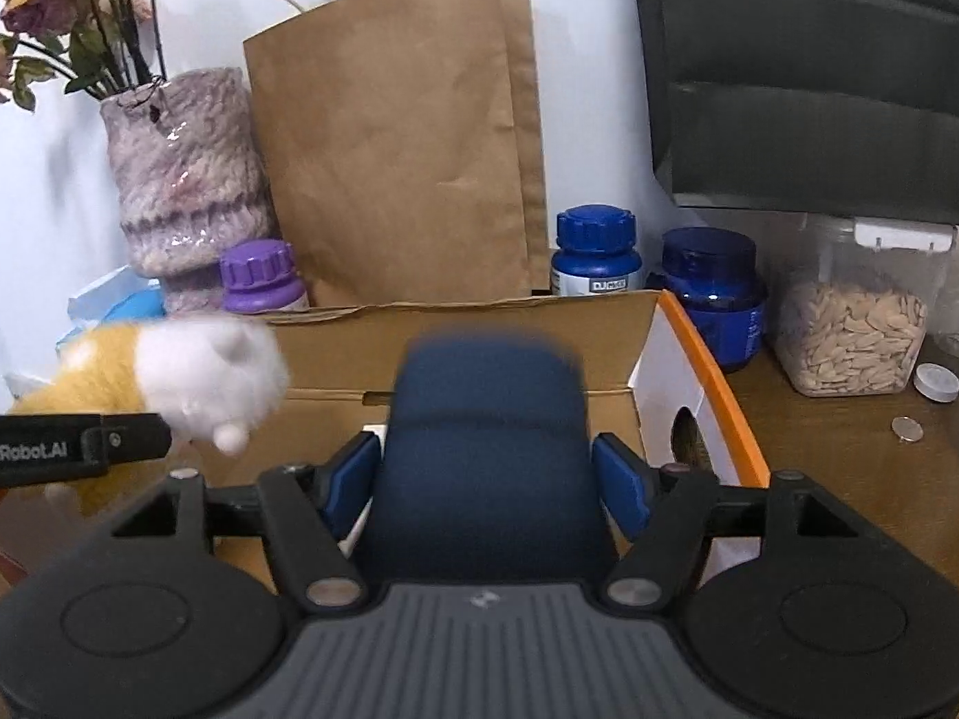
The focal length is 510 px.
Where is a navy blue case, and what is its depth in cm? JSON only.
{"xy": [485, 444], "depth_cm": 12.1}
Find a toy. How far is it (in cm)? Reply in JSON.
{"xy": [203, 367], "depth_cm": 16.9}
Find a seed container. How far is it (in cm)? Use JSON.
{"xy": [857, 320], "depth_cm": 24.9}
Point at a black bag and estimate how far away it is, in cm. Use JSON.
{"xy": [829, 17], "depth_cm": 17.9}
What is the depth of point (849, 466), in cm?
22.0
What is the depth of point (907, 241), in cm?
21.0
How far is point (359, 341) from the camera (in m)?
0.310
